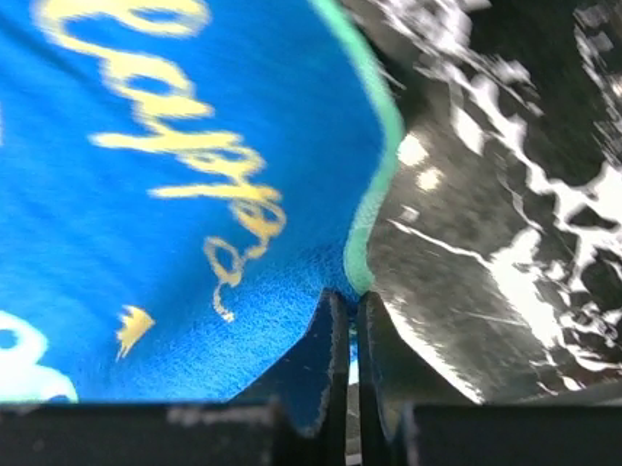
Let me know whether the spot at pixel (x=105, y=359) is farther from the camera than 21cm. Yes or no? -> yes
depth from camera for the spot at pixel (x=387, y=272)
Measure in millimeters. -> about 226mm
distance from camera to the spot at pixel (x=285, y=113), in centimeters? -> about 18.7cm
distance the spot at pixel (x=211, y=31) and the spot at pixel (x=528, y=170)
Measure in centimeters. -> about 10.9cm
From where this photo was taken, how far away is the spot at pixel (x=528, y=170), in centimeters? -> about 18.0cm
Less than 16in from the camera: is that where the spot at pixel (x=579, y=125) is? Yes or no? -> yes
